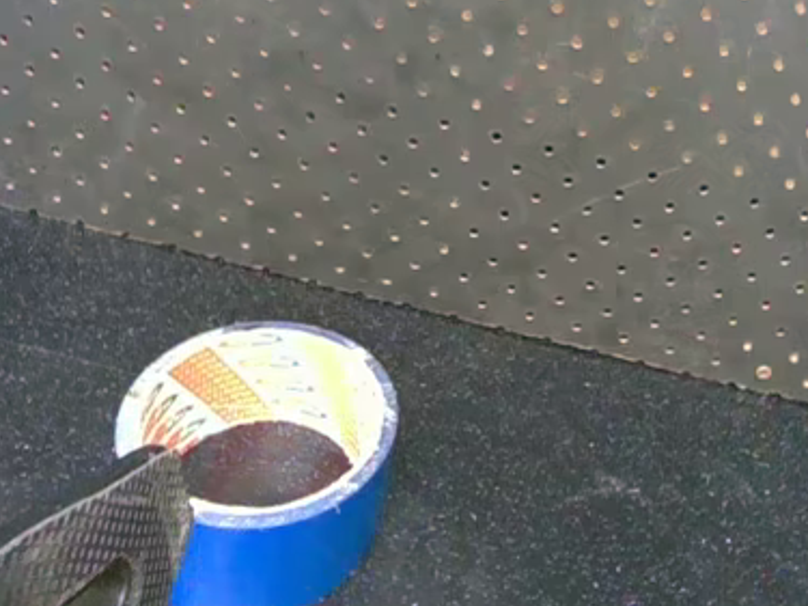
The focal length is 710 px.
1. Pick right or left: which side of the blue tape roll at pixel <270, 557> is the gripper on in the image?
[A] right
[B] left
A
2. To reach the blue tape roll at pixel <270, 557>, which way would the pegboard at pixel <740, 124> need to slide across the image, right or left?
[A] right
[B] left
B
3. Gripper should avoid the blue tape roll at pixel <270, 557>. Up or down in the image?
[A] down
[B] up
B
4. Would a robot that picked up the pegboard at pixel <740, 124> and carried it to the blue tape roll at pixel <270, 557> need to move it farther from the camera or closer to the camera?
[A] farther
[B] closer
B
